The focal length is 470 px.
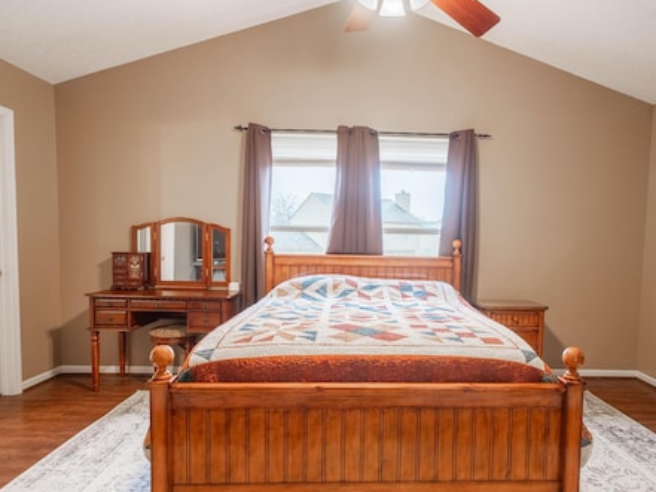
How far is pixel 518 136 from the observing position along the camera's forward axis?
4.20 meters

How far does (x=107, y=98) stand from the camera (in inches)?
175

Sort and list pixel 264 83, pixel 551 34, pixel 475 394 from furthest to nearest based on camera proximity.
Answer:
pixel 264 83 > pixel 551 34 > pixel 475 394

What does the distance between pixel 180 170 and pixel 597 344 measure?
4.22 metres

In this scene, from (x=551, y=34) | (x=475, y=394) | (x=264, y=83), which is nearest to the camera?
(x=475, y=394)

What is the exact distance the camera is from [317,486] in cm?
185

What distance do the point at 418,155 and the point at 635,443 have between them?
2882 mm

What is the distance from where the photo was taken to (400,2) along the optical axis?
7.48ft

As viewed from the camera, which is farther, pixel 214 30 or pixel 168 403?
pixel 214 30

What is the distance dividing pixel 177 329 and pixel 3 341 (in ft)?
4.18

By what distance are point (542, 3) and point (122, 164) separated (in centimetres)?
371

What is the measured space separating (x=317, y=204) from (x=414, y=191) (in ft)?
3.01

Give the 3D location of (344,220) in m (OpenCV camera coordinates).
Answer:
(0.16, -0.22, 4.18)

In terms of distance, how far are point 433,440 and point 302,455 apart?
1.75 feet

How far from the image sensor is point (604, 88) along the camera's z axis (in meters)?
4.13

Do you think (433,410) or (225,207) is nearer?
(433,410)

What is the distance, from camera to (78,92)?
4.46 metres

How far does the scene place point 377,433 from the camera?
6.04ft

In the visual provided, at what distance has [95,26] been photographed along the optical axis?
375 centimetres

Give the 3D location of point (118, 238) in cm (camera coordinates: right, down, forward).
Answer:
(-187, -6, 448)

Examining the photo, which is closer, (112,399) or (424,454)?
(424,454)

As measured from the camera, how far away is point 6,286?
12.9 ft

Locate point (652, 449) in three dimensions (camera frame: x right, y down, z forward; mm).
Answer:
(2019, 1269, 2627)
